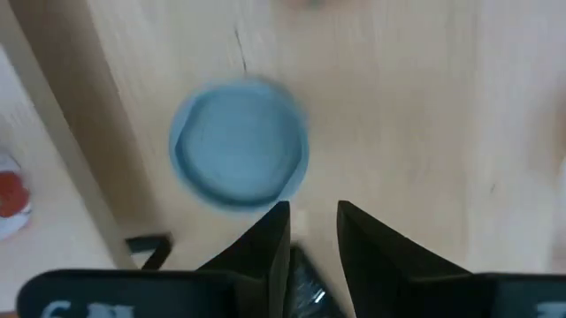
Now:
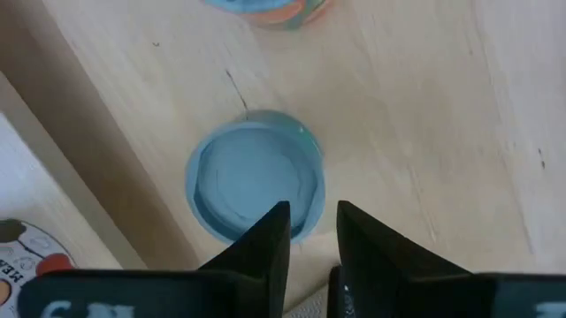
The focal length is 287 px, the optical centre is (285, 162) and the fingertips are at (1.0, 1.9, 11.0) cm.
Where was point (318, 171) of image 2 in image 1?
[303, 147]
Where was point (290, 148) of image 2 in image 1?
[280, 120]
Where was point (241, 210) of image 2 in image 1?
[221, 170]
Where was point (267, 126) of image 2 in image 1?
[261, 94]
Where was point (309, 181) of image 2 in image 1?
[294, 155]
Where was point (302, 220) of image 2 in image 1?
[277, 190]
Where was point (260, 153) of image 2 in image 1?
[251, 117]
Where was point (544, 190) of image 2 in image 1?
[487, 210]
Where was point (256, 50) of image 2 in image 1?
[268, 16]
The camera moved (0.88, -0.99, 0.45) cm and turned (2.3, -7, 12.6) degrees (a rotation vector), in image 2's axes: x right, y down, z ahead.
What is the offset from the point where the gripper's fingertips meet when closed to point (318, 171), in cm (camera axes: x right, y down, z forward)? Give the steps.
Match in image 1: (303, 147)
Lens distortion: small
Without the rotation = (303, 147) rotated by (-2.3, 7, -12.6) degrees = (336, 151)
Parallax in y = 151 - 171 = -20 px
Pixels from centre = 151 - 162 = -11 px
Depth = (focal length * move down - pixels from centre * move ahead) / parallax = (287 * (-0.99) - (-11) * 0.45) / (-20) = (-284.13 - (-4.95)) / (-20) = -279.18 / (-20) = 14.0 cm
Right of the camera = (x - centre x) * depth / focal length = (318 - 285) * 14.0 / 287 = 1.6 cm
Down from the camera = (y - centre y) * depth / focal length = (171 - 162) * 14.0 / 287 = 0.4 cm
From the fingertips = (right, down, depth) - fingertips = (1.6, 0.4, 14.0) - (1.0, 1.9, 11.0) = (0.6, -1.5, 3.0) cm
Between the fingers? no
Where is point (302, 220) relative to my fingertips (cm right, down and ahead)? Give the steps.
Match in image 1: (277, 190)
Lens distortion: small
Without the rotation = (277, 190) rotated by (-2.3, 7, -12.6) degrees = (320, 199)
Parallax in y = 199 - 220 = -21 px
Pixels from centre = 199 - 162 = 37 px
Depth = (focal length * move down - pixels from centre * move ahead) / parallax = (287 * (-0.99) - 37 * 0.45) / (-21) = (-284.13 - 16.65) / (-21) = -300.78 / (-21) = 14.3 cm
Right of the camera = (x - centre x) * depth / focal length = (302 - 285) * 14.3 / 287 = 0.8 cm
Down from the camera = (y - centre y) * depth / focal length = (220 - 162) * 14.3 / 287 = 2.9 cm
From the fingertips = (right, down, depth) - fingertips = (0.8, 2.9, 14.3) - (1.0, 1.9, 11.0) = (-0.2, 1.0, 3.3) cm
Between the fingers? no
